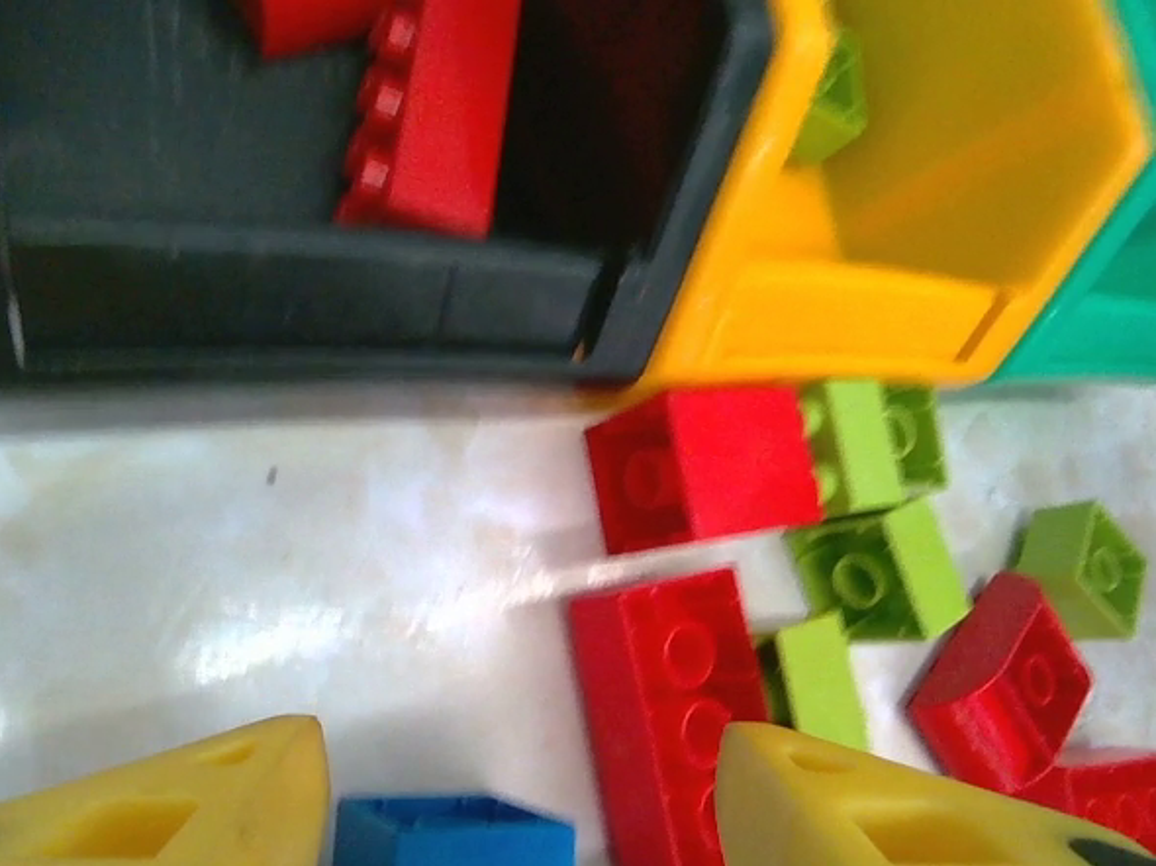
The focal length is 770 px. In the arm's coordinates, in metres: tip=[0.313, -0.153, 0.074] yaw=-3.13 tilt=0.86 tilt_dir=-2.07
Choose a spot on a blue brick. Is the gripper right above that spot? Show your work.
Blue brick: pixel (451, 863)
Where the gripper would land: (362, 732)
Gap right in the picture ≈ 0.004 m
Gap up in the picture ≈ -0.018 m
Picture right, in the arm's axes = (cos(yaw), sin(yaw)) = (cos(-3.13), sin(-3.13)) = (-1.000, -0.012)
Picture up, in the arm's axes = (-sin(yaw), cos(yaw)) = (0.012, -1.000)
Move = gap right × picture right + gap up × picture up = 0.004 × (-1.000, -0.012) + (-0.018) × (0.012, -1.000) = (-0.004, 0.018) m
Goal = tip + move = (0.313, -0.153) + (-0.004, 0.018) = (0.309, -0.135) m
Length of the move = √((-0.004)² + 0.018²) = 0.018 m
Lined up (within 0.02 m)? 0.018 < 0.02, so yes
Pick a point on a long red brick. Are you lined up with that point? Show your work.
Long red brick: pixel (667, 735)
Where the gripper would land: (362, 732)
Gap right in the picture ≈ 0.054 m
Gap up in the picture ≈ -0.001 m
Picture right, in the arm's axes = (cos(yaw), sin(yaw)) = (cos(-3.13), sin(-3.13)) = (-1.000, -0.012)
Picture up, in the arm's axes = (-sin(yaw), cos(yaw)) = (0.012, -1.000)
Move = gap right × picture right + gap up × picture up = 0.054 × (-1.000, -0.012) + (-0.001) × (0.012, -1.000) = (-0.054, 0.000) m
Goal = tip + move = (0.313, -0.153) + (-0.054, 0.000) = (0.259, -0.153) m
Length of the move = √((-0.054)² + 0.000²) = 0.054 m
Lined up (within 0.02 m)? 0.054 ≥ 0.02, so no
